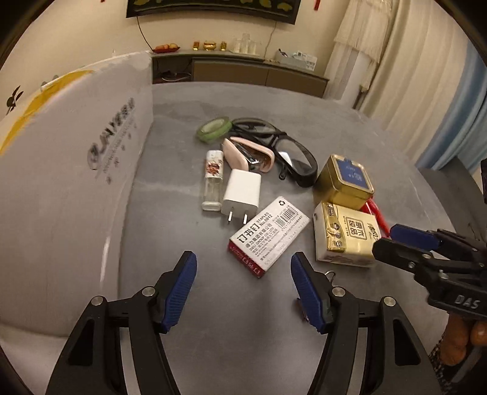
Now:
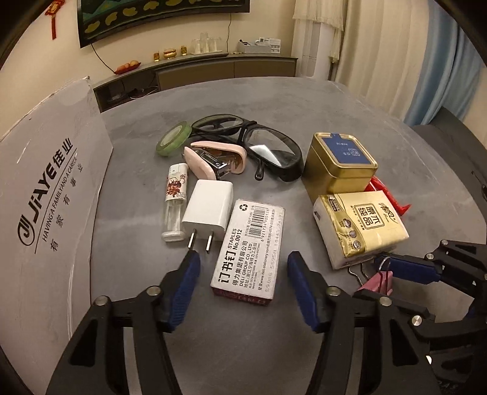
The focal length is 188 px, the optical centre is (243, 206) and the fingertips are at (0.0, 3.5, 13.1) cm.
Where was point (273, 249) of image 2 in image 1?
[286, 240]
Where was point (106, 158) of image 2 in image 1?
[147, 128]
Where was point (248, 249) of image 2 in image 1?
[269, 230]
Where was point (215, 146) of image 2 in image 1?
[251, 145]
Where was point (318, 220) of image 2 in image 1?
[315, 220]
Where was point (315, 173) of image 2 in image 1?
[324, 185]
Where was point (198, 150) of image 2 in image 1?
[236, 145]
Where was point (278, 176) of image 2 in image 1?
[296, 181]
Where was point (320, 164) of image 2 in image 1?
[329, 179]
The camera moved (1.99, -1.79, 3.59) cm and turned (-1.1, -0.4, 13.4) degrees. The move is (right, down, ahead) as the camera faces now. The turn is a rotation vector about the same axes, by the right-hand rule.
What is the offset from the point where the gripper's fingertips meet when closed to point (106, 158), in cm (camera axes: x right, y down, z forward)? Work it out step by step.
Same point in image 1: (147, 128)
Lens distortion: too large to triangulate
Estimated depth ≈ 18.3 cm
Right of the camera ≈ -17.1 cm
Down from the camera ≈ -6.0 cm
From the fingertips = (right, down, depth) − fingertips = (-17.1, -6.0, 18.3) − (0.0, 3.5, 13.1) = (-17.1, -9.5, 5.2) cm
Between the fingers? no
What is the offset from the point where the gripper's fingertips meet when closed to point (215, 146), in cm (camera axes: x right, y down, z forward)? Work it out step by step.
Same point in image 1: (251, 145)
Lens distortion: small
Corrected for the turn = (251, 145) rotated by (1.1, 0.4, -13.4) degrees = (237, 141)
Shift in x = 237 − 215 = 22 px
Pixels from centre = 237 − 243 = -6 px
Depth = (focal length × move right − pixels from centre × move ahead) ÷ shift = (188 × 1.99 − (-6) × 3.59) ÷ 22 = (374.12 − (-21.54)) ÷ 22 = 395.66 ÷ 22 = 18.0 cm
Right of the camera ≈ -2.8 cm
Down from the camera ≈ -6.0 cm
From the fingertips = (right, down, depth) − fingertips = (-2.8, -6.0, 18.0) − (0.0, 3.5, 13.1) = (-2.8, -9.5, 4.9) cm
Between the fingers? no
